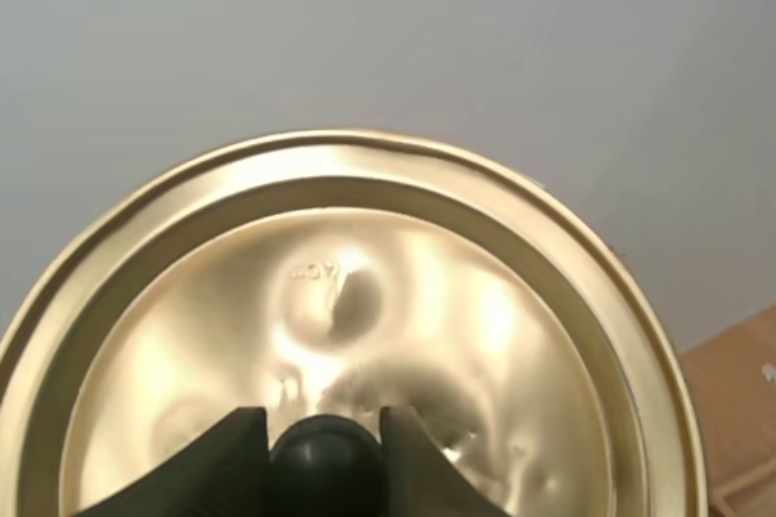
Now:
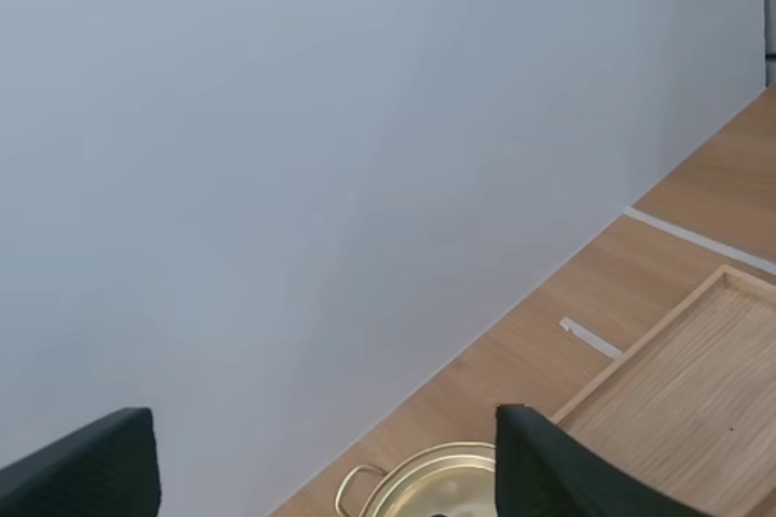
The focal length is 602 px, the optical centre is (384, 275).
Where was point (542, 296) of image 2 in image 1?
[743, 335]
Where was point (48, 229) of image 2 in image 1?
hidden
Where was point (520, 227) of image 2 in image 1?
[738, 262]
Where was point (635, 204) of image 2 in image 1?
out of view
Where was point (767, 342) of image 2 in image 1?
out of view
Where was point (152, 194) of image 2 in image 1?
hidden
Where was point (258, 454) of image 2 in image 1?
hidden
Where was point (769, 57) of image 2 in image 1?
out of view
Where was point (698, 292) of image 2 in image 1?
out of view
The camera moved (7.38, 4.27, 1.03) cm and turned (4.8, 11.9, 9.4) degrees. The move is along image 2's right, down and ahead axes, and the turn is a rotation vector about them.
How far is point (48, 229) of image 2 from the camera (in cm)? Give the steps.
In image 1: hidden, so can't triangulate
Depth ≈ 39.8 cm
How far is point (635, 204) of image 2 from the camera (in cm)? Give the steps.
In image 1: out of view, so can't triangulate
Depth ≈ 71.0 cm
